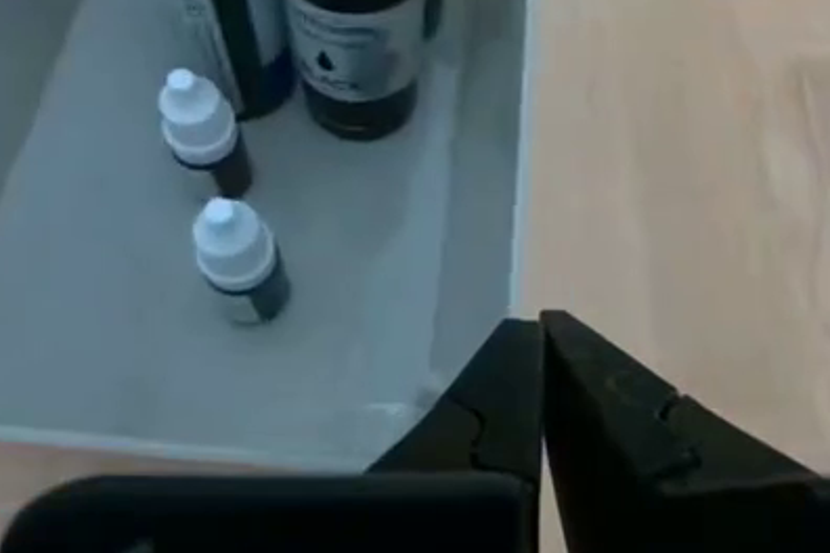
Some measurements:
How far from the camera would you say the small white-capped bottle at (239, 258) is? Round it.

roughly 15 centimetres

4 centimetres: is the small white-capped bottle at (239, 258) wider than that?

no

